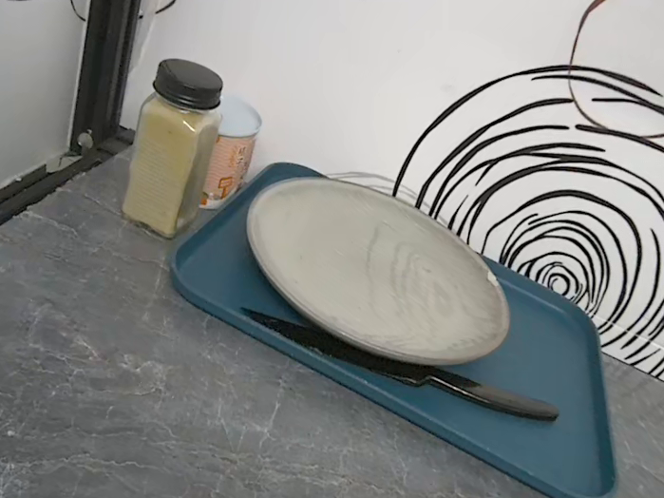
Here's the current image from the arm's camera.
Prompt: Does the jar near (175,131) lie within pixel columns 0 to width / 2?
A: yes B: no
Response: A

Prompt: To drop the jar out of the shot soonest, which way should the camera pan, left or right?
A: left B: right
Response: B

